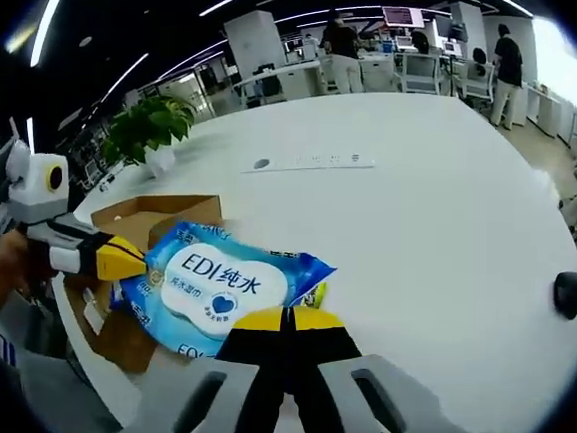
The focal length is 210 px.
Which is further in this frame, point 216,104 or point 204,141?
point 216,104

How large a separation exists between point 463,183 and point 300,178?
12.24 inches

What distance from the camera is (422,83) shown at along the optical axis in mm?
1644

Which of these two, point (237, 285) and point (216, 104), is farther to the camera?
point (216, 104)

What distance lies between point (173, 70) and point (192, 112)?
628.0 cm

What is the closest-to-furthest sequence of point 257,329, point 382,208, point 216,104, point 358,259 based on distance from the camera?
point 257,329
point 358,259
point 382,208
point 216,104

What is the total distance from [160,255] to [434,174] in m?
0.42

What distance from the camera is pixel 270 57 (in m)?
4.20

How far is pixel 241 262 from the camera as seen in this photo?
0.17 metres

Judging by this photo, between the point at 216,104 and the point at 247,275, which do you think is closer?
the point at 247,275

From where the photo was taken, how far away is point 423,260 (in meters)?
0.21

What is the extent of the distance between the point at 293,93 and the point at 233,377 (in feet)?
10.66

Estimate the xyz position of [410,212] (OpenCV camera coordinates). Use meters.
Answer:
(0.177, -0.005, 0.269)

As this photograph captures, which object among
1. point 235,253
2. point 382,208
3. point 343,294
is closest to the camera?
point 235,253

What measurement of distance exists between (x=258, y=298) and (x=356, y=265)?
14.4 cm

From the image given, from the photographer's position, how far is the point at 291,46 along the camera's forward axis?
4.42 m

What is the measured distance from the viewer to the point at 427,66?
144.5 cm

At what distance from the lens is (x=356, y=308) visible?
20.2cm

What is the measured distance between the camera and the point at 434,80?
1549 mm

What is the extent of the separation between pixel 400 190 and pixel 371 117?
34.3 cm

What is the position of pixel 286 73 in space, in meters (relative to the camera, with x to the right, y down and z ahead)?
(-0.028, -2.038, 2.510)

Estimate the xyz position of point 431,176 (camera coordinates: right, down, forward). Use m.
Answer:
(0.253, -0.070, 0.306)

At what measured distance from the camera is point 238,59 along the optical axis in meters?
4.26
